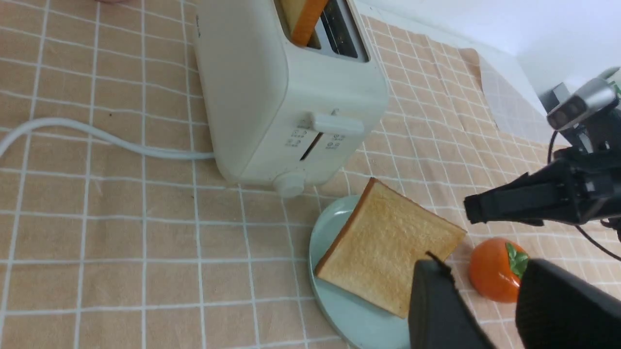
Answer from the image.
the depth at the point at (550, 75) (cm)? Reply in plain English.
The depth is 112.9cm.
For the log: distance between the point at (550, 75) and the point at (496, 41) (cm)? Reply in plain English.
roughly 23.7cm
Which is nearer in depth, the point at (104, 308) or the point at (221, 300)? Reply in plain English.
the point at (104, 308)
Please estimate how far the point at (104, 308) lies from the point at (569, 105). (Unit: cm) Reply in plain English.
Around 42.4cm.
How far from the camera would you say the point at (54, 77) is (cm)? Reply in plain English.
Approximately 41.0cm.
